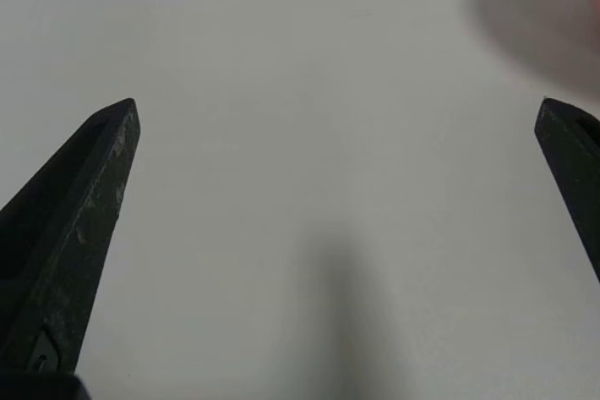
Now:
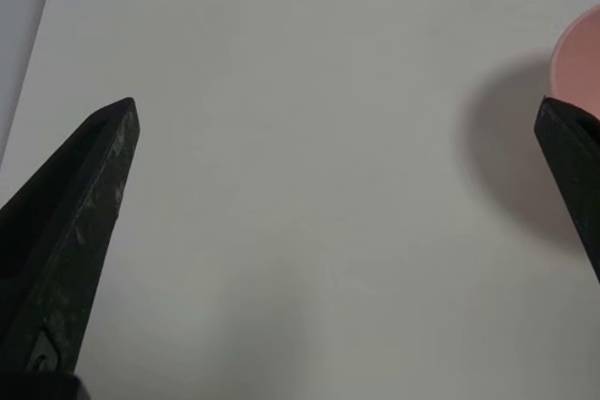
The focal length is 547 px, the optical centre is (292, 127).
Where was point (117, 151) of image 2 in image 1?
on the gripper
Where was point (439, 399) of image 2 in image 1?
[415, 208]
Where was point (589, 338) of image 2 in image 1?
out of view
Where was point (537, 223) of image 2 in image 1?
[549, 71]
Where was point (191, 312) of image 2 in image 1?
hidden
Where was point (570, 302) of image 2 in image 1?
hidden
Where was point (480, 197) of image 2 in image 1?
[486, 43]
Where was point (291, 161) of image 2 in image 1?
out of view
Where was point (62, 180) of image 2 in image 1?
on the gripper
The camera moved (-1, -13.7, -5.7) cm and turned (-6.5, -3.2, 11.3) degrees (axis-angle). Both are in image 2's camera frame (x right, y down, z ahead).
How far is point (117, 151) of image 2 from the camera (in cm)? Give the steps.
Same point in image 1: it moves with the camera, so can't triangulate
Depth by eye ≈ 10.7 cm
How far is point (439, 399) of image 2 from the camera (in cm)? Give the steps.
Same point in image 1: (415, 208)
Lens distortion: small
Corrected for the turn = (415, 208) rotated by (6.5, 3.2, -11.3) degrees = (454, 118)
Disparity in y = 118 - 399 = -281 px
Pixels from centre = 118 - 127 = -9 px
Depth = (focal length * move down - pixels from centre * move ahead) / disparity = (547 * (-13.7) - (-9) * (-5.7)) / (-281) = (-7493.9 - 51.3) / (-281) = -7545.2 / (-281) = 26.9 cm
